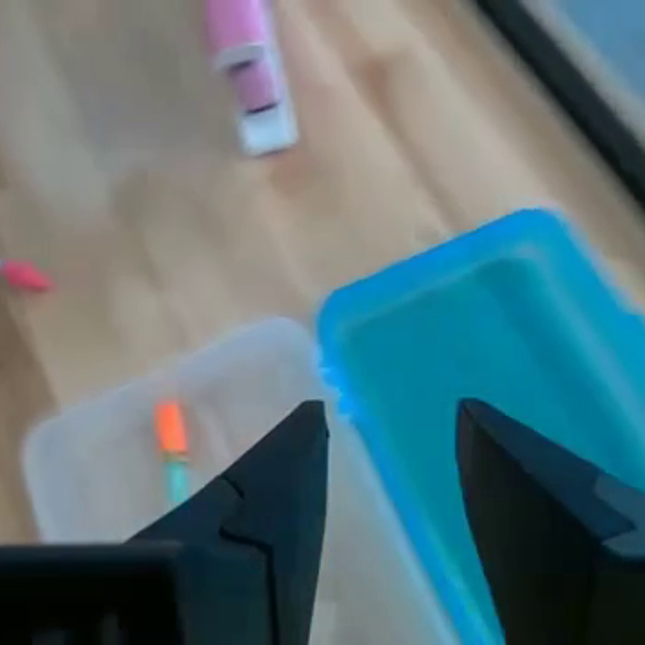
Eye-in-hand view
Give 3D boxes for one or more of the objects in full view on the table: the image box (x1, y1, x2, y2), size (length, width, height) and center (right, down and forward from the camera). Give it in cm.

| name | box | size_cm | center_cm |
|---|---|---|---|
| pink eraser | [228, 59, 280, 113] | [2.4, 0.8, 4.6] | [-3.6, -12.2, 32.1] |

